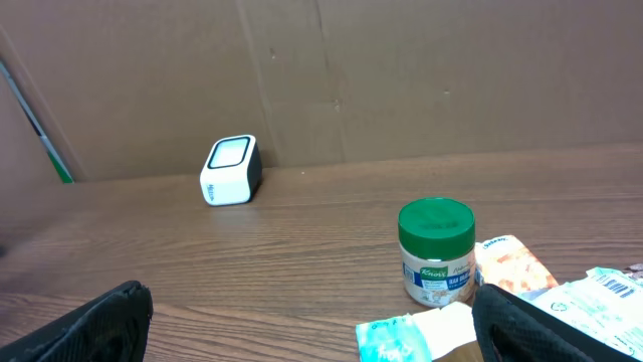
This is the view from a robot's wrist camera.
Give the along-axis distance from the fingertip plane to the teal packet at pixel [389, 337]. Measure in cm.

10.5 cm.

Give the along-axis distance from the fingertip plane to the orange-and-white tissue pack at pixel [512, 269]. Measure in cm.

16.2 cm.

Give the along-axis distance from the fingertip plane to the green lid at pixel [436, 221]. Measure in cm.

17.1 cm.

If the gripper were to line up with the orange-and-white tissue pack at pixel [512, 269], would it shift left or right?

Right.

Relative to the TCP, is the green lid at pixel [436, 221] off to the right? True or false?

True.

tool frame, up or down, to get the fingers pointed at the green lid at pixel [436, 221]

Down.

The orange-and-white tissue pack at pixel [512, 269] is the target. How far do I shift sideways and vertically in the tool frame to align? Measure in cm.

17.4 cm right; 12.5 cm down.

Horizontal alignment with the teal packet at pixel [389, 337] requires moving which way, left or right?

Right.

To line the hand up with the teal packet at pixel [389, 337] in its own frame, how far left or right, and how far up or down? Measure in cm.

5.4 cm right; 14.3 cm down.

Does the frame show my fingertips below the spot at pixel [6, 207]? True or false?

True.

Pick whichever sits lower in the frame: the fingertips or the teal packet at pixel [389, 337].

The teal packet at pixel [389, 337].

